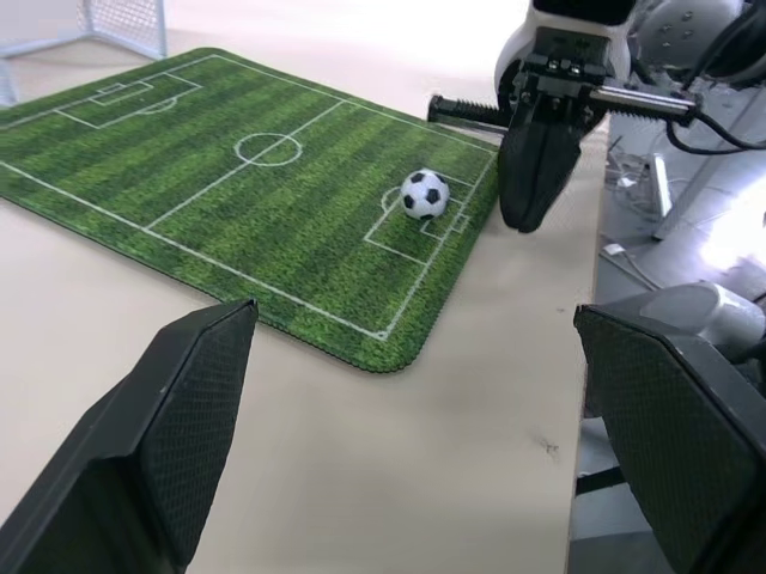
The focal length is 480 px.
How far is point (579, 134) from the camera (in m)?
0.214
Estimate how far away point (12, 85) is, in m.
0.241
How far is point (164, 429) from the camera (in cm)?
6.2
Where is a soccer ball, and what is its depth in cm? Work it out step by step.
Location: (424, 188)
Opposite edges: (418, 219), (430, 170)
Apparent size = √((430 − 418)² + (219 − 170)²) = 50 px
Real size ≈ 2.3 cm
Distance from the camera = focal length × real size ÷ apparent size = 480 × 2.3 ÷ 50 = 22.1 cm
